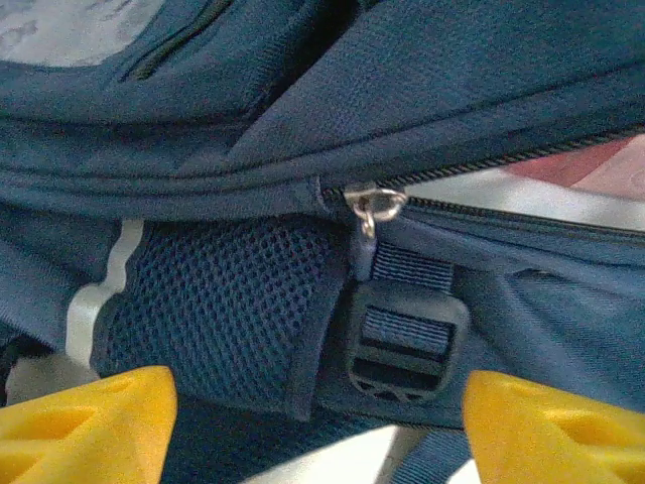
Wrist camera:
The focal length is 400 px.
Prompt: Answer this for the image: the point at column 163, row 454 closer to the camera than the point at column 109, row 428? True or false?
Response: False

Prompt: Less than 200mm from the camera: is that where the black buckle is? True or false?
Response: True

